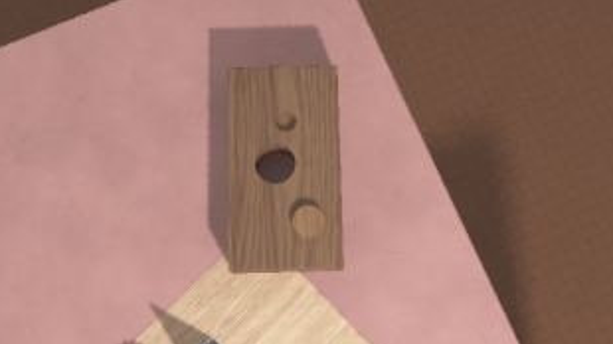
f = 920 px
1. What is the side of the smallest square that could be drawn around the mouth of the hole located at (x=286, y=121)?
around 20mm
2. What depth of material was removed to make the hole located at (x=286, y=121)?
around 8mm
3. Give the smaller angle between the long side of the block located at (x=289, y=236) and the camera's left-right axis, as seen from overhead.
around 89°
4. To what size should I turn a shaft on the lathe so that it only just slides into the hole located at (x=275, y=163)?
around 38mm
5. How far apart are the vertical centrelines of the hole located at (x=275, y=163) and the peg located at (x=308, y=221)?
around 64mm
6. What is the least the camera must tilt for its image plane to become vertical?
around 80°
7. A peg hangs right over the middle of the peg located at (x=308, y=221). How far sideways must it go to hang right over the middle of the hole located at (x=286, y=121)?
around 98mm
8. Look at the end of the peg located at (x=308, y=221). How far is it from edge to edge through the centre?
around 29mm
